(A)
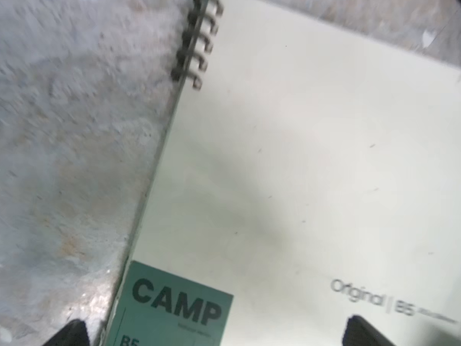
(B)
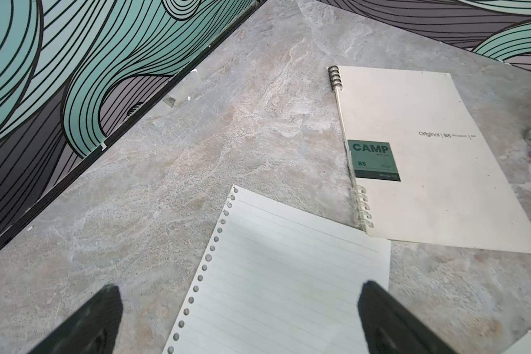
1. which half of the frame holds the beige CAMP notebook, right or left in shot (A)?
right
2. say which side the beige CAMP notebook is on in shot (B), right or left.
right
